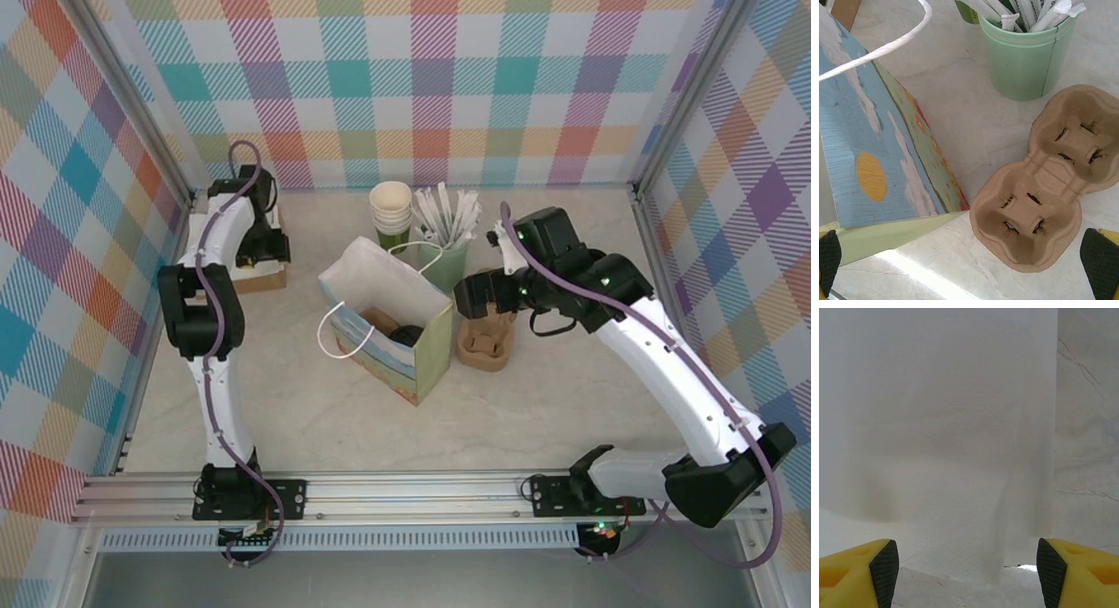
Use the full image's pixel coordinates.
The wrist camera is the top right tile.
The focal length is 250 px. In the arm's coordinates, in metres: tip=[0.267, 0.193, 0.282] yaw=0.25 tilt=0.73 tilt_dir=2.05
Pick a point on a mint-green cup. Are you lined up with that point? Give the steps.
Mint-green cup: pixel (1028, 59)
Spot straight below the gripper: (995, 223)
Offset right in the image ≈ 0.049 m
Offset up in the image ≈ 0.174 m
Image right, in the arm's axes = (cos(yaw), sin(yaw)) = (cos(0.25), sin(0.25)) = (0.969, 0.247)
Image up, in the arm's axes = (-sin(yaw), cos(yaw)) = (-0.247, 0.969)
Move = offset right × image right + offset up × image up = 0.049 × (0.969, 0.247) + 0.174 × (-0.247, 0.969) = (0.005, 0.181) m
Goal = tip + move = (0.267, 0.193) + (0.005, 0.181) = (0.272, 0.374) m
Distance to move = √(0.005² + 0.181²) = 0.181 m
Lined up (within 0.02 m)? 0.181 ≥ 0.02, so no
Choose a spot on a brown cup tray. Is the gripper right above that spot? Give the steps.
Brown cup tray: pixel (1056, 187)
Spot straight below the gripper: (995, 223)
Offset right in the image ≈ 0.068 m
Offset up in the image ≈ 0.036 m
Image right, in the arm's axes = (cos(yaw), sin(yaw)) = (cos(0.25), sin(0.25)) = (0.969, 0.247)
Image up, in the arm's axes = (-sin(yaw), cos(yaw)) = (-0.247, 0.969)
Move = offset right × image right + offset up × image up = 0.068 × (0.969, 0.247) + 0.036 × (-0.247, 0.969) = (0.057, 0.052) m
Goal = tip + move = (0.267, 0.193) + (0.057, 0.052) = (0.324, 0.245) m
Distance to move = √(0.057² + 0.052²) = 0.077 m
Lined up (within 0.02 m)? 0.077 ≥ 0.02, so no
